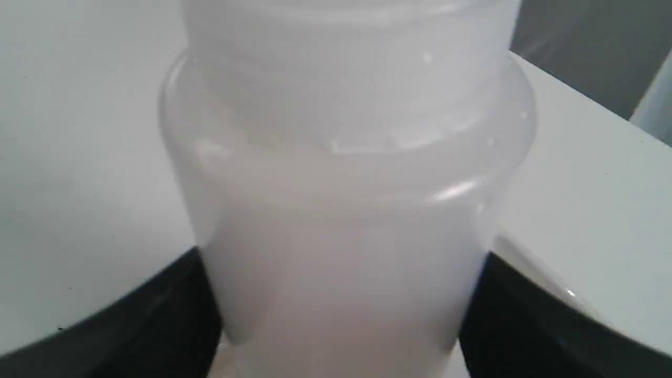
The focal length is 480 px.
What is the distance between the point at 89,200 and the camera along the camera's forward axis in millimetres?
297

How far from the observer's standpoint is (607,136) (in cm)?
37.4

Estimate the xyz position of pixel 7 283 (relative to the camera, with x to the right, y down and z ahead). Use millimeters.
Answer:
(-176, 64, 254)

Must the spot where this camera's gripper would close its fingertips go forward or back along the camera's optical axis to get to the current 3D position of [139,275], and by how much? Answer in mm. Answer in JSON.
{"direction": "forward", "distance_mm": 142}

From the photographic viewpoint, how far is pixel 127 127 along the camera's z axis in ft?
1.132

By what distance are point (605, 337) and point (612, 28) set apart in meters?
1.099

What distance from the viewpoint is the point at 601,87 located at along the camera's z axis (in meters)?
1.043

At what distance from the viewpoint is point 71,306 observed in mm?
248

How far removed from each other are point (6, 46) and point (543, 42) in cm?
109.4

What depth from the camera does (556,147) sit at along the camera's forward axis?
14.20 inches

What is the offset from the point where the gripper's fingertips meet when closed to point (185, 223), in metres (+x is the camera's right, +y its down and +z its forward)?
(-0.093, 0.008, 0.168)

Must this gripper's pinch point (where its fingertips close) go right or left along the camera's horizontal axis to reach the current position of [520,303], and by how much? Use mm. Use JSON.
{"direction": "right", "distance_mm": 32}

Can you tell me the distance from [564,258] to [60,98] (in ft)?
1.205

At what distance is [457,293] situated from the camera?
0.105 meters

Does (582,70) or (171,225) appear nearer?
(171,225)

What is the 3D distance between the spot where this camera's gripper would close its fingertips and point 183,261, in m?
0.039

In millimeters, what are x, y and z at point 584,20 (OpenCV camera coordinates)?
(530, -307, 1048)

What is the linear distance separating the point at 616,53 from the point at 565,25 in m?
0.140

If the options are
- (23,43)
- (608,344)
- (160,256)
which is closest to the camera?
(608,344)

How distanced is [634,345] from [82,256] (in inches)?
10.77

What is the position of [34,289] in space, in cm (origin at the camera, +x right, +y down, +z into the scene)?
(-16.1, 6.7, 25.3)

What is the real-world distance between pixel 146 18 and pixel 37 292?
0.286 m

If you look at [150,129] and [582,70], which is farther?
[582,70]

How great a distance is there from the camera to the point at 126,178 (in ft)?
1.023

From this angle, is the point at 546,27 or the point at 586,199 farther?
the point at 546,27

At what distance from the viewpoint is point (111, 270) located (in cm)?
26.4

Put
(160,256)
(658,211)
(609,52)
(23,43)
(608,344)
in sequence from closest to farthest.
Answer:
(608,344) < (160,256) < (658,211) < (23,43) < (609,52)
